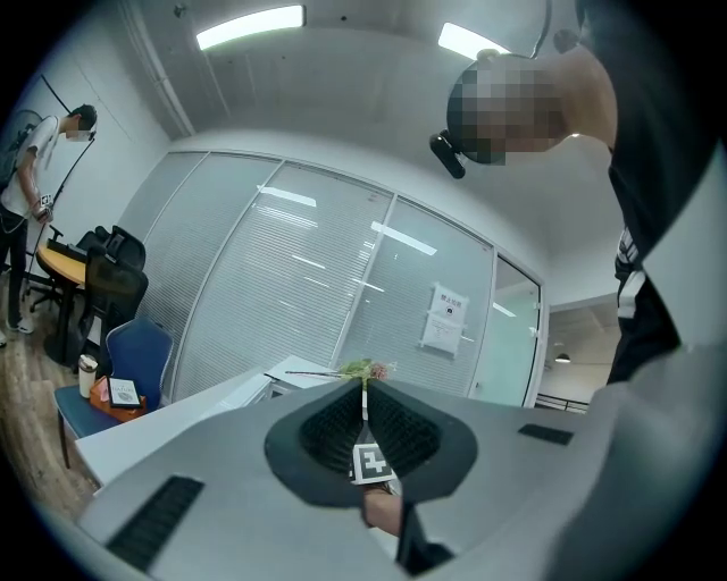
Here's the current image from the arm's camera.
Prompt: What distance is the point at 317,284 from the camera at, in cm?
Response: 123.7cm

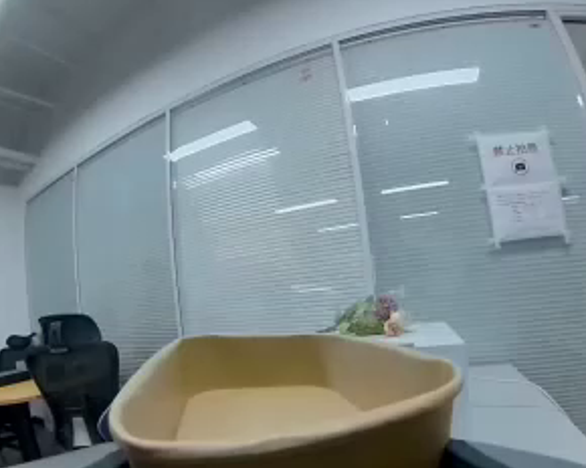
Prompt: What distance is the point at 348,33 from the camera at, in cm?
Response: 161.7cm

